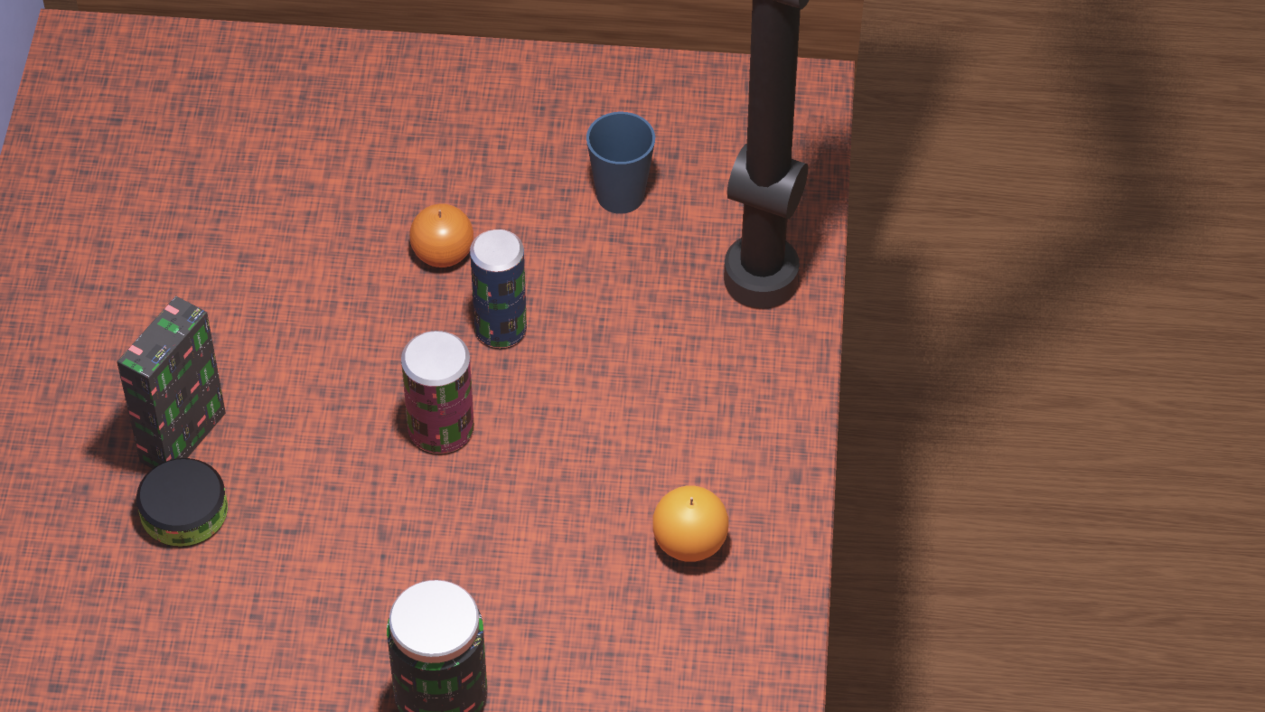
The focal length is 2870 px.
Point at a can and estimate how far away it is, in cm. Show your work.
Location: (499, 288)
Opposite edges: (472, 289), (524, 287)
Size in the image = √((524 − 472)² + (289 − 287)²) = 52 px
Actual size ≈ 5.1 cm
Depth = focal length × actual size / size in the image = 2870 × 5.1 / 52 = 281.5 cm
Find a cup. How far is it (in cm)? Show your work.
Location: (620, 159)
Opposite edges: (620, 112), (620, 213)
Size in the image = 213 − 112 = 101 px
Actual size ≈ 10.6 cm
Depth = focal length × actual size / size in the image = 2870 × 10.6 / 101 = 301.2 cm
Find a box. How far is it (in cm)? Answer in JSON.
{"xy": [172, 384], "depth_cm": 273.6}
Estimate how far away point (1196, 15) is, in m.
4.266
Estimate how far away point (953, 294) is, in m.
3.952
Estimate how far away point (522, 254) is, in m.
2.826
